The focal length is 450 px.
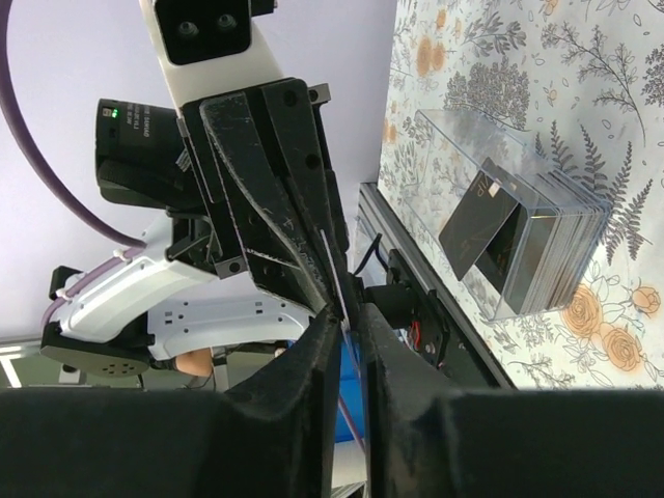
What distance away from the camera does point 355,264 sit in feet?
3.010

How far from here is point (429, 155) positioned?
0.547 meters

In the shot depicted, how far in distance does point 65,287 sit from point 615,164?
0.496 meters

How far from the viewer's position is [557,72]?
319 millimetres

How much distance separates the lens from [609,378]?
290mm

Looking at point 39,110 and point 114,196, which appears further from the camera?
point 39,110

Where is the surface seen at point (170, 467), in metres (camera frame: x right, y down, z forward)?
(-0.013, 0.018, 0.038)

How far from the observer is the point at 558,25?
31.5 centimetres

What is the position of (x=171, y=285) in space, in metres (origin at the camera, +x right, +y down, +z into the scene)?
(-0.141, 0.033, 0.403)

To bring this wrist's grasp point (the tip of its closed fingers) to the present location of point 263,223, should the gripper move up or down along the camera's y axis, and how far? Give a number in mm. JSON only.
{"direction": "up", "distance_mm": 33}

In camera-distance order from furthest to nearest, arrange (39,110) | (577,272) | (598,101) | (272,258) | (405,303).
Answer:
(39,110)
(405,303)
(577,272)
(598,101)
(272,258)

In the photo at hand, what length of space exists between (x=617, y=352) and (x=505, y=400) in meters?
0.305

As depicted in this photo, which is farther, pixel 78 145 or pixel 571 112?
pixel 78 145

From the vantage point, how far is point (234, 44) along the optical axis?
0.220 metres

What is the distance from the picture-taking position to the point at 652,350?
257 millimetres

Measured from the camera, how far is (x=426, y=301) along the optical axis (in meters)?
0.566

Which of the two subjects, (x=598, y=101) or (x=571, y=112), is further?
(x=571, y=112)

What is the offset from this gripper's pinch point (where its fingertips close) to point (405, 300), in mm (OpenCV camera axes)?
(92, 49, 447)

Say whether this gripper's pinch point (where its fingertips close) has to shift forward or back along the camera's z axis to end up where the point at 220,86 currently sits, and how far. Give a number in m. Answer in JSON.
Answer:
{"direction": "forward", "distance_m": 0.075}

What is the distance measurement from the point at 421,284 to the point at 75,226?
0.595 m

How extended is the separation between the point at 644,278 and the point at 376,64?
57.5 cm

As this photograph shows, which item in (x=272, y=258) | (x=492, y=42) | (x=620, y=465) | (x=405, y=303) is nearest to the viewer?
(x=620, y=465)

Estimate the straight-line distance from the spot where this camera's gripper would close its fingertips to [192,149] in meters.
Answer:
0.129

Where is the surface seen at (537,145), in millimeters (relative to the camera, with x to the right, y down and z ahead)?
(163, -82, 347)

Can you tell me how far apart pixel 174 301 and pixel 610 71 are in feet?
1.571

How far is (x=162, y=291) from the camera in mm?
412

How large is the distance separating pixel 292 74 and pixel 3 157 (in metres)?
0.455
